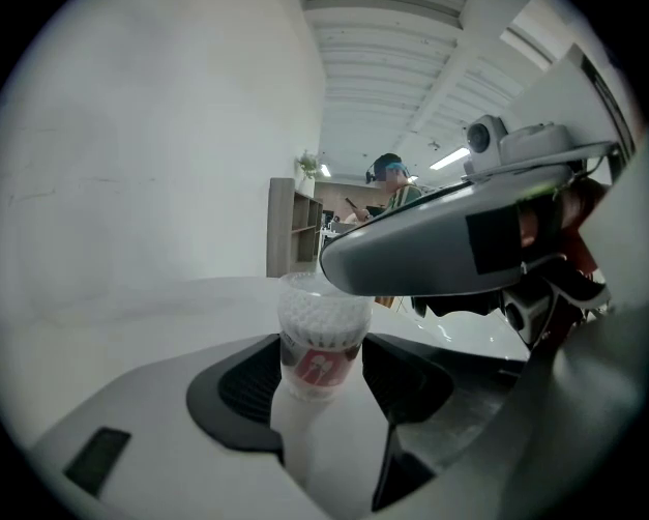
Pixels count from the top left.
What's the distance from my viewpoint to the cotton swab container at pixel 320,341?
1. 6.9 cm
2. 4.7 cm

1

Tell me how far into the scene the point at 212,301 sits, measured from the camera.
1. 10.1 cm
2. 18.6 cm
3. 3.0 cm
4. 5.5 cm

2

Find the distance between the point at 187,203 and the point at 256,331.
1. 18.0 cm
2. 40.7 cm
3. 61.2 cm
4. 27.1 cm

2

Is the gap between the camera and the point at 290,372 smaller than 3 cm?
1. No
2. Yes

1

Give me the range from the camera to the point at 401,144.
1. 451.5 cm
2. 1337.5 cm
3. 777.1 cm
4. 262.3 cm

4

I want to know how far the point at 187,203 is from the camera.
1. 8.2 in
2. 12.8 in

2

